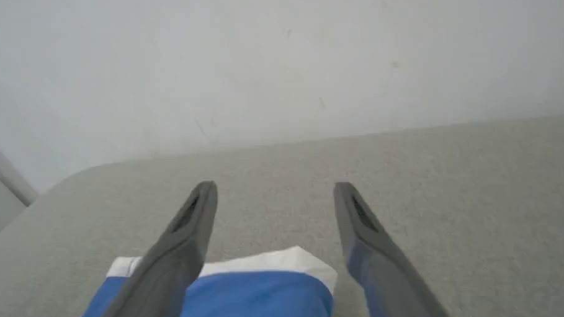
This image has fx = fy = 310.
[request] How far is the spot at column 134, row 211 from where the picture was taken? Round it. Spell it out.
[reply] thirty-nine centimetres
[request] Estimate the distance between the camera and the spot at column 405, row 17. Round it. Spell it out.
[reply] forty-two centimetres
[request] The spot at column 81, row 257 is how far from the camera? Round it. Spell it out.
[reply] thirty-four centimetres
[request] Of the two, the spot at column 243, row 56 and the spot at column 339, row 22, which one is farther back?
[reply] the spot at column 243, row 56
